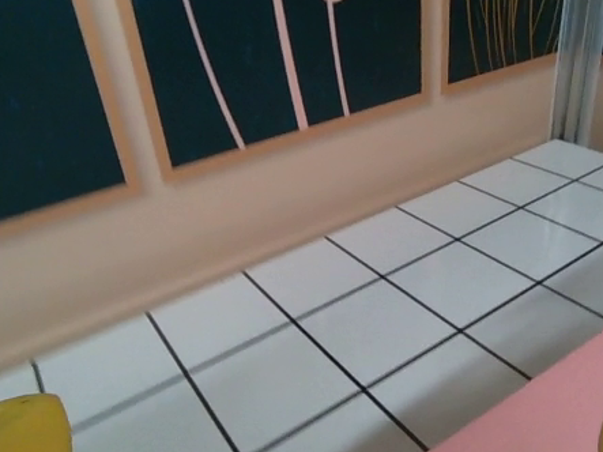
offset from gripper axis to the paper box at (561, 443): Right by 0.090 meters; down by 0.097 meters.
the paper box at (561, 443) along-axis offset from the gripper tips: 0.082 meters.
